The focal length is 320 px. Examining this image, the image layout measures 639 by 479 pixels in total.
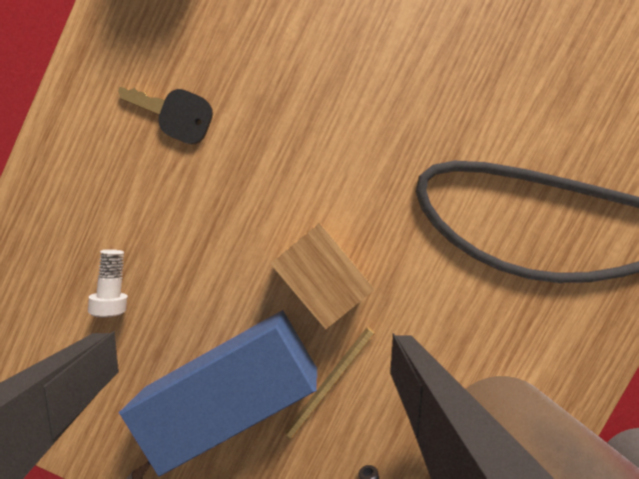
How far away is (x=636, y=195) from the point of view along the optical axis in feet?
0.622

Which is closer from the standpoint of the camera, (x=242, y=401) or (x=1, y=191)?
(x=242, y=401)

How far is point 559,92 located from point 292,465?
0.909 ft

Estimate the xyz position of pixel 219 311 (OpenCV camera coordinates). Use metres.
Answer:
(-0.061, 0.044, 0.195)

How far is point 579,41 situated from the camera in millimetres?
184

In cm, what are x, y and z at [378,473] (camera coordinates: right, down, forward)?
(3.7, 14.7, 20.1)

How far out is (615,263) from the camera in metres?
0.192

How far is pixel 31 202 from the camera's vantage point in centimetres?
19.1

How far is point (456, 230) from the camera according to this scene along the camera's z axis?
19.1 cm

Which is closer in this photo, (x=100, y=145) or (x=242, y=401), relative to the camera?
(x=242, y=401)

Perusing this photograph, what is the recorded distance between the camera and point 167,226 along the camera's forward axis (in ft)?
0.629

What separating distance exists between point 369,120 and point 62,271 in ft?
0.675

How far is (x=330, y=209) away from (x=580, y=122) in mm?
154

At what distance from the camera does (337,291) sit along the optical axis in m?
0.171

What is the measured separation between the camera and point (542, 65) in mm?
185

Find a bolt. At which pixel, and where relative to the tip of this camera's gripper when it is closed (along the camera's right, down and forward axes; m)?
(109, 286), offset (-0.094, -0.016, 0.060)

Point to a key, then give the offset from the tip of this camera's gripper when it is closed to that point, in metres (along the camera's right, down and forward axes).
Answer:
(176,113), offset (-0.059, -0.115, 0.065)

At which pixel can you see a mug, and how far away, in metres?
(550, 431), 0.147 metres

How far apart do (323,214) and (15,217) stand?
0.185 m

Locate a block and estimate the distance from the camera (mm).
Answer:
(322, 275), 170 mm
